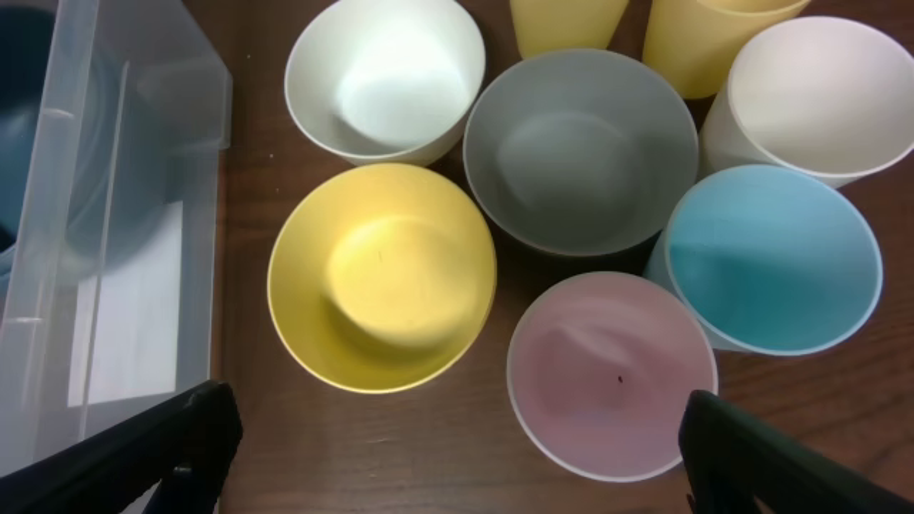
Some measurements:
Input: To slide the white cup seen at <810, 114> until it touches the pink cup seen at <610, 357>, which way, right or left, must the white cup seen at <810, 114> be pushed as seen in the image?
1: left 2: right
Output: 1
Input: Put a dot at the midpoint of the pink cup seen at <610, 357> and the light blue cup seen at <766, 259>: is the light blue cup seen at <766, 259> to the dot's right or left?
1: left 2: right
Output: 2
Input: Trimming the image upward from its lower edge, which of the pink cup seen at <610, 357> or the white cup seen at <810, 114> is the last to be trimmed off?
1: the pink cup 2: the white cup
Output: 2
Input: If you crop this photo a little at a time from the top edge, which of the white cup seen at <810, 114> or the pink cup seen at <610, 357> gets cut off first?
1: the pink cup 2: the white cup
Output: 2
